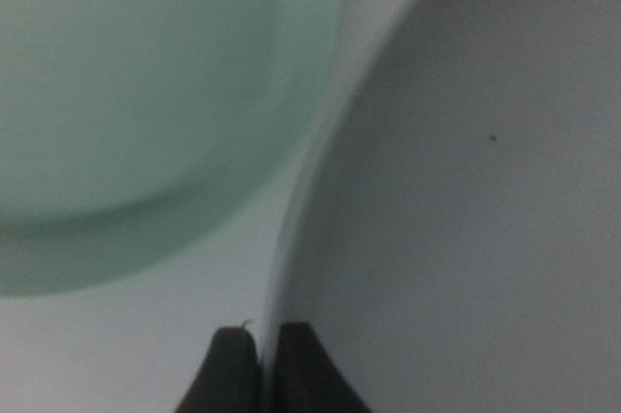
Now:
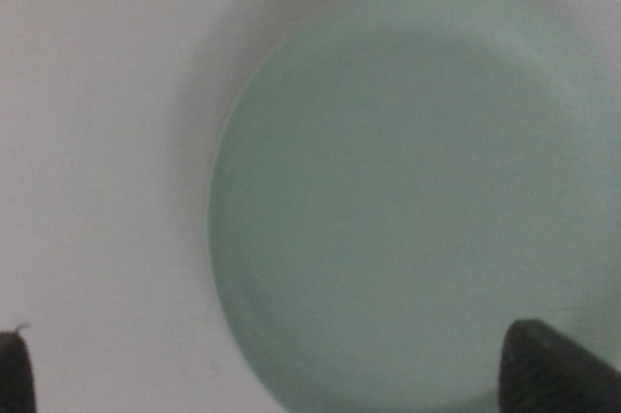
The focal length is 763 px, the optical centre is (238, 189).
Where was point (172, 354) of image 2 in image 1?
out of view
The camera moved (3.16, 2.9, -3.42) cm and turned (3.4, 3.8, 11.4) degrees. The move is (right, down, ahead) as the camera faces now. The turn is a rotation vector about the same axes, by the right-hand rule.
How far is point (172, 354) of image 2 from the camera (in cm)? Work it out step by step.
In image 1: out of view, so can't triangulate
Estimated depth ≈ 29.2 cm
